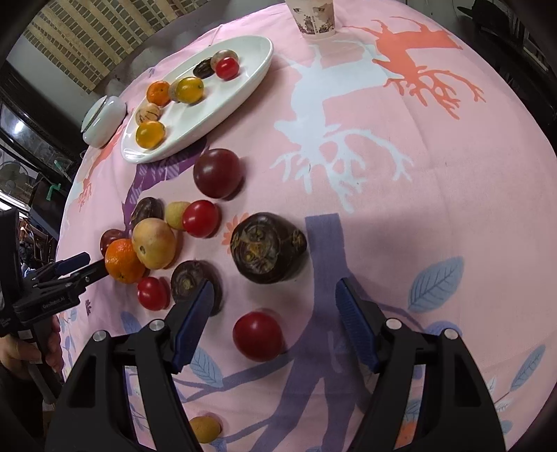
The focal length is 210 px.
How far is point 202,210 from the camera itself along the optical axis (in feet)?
0.51

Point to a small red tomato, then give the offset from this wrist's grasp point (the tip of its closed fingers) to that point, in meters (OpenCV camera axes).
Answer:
[257, 335], offset (-0.012, 0.026, -0.017)

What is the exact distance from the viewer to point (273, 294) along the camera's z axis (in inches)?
5.51

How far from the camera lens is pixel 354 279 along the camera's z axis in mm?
125

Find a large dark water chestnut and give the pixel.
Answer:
(268,249)

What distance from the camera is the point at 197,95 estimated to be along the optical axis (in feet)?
0.74

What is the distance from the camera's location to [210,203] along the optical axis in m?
0.16

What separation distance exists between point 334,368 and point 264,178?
149 millimetres

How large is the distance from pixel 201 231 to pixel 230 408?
14.5cm

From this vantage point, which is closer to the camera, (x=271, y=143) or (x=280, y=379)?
(x=280, y=379)

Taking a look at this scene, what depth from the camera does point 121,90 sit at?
2.600 feet

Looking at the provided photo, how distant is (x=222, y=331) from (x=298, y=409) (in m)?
0.08

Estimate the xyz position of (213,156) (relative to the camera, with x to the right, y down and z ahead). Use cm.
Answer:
(-4.8, -5.4, 15.3)

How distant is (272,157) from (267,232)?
7.6 centimetres

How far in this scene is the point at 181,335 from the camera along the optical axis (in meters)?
0.07

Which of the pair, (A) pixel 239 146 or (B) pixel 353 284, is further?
(A) pixel 239 146

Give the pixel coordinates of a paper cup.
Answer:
(315, 17)

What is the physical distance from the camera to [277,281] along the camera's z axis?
0.13 metres

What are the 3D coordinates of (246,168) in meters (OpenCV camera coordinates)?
(-0.025, -0.051, 0.178)
